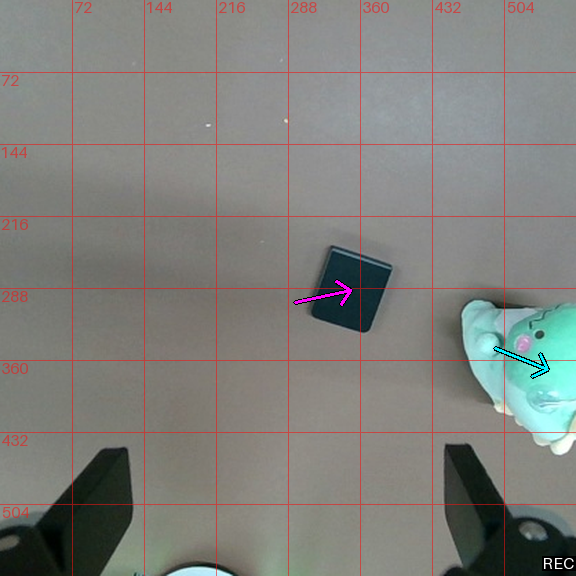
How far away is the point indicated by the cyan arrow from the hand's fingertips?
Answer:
Measured from the fingertips, the point indicated by the cyan arrow is 353mm away.
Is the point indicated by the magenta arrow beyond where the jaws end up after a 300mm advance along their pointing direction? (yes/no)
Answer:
Yes
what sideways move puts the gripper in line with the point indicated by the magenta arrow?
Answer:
Centering the tool tip on the point indicated by the magenta arrow calls for a sideways translation of 46mm right.
